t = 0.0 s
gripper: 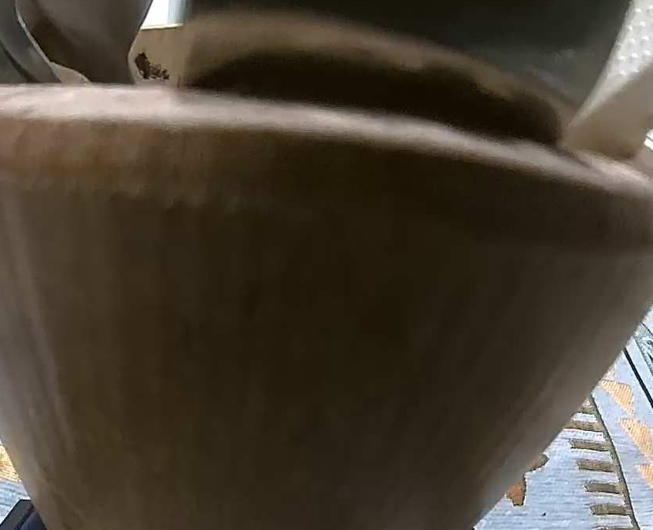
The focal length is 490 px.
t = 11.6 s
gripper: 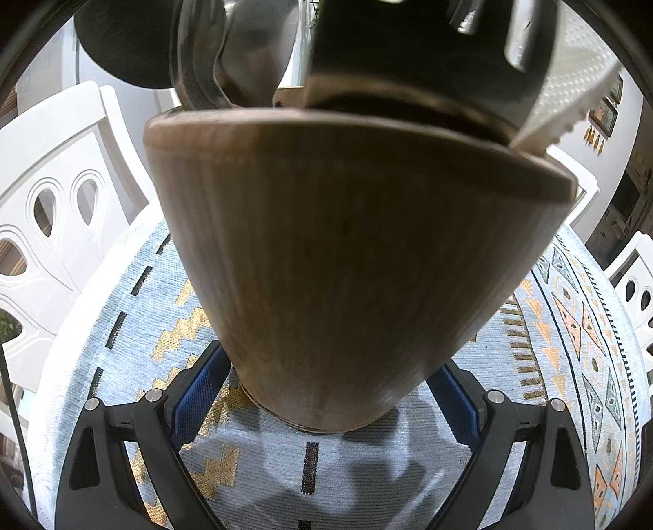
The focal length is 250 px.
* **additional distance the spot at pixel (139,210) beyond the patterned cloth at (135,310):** 13.0 centimeters.
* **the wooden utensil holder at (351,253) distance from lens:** 3.8 centimeters.
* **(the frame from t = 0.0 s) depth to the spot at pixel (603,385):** 23.0 centimeters.
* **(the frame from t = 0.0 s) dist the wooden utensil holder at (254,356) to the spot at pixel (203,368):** 0.5 centimeters.
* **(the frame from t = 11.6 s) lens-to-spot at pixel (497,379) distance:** 12.7 centimeters.
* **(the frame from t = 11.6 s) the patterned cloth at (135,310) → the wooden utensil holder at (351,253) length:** 15.3 centimeters.
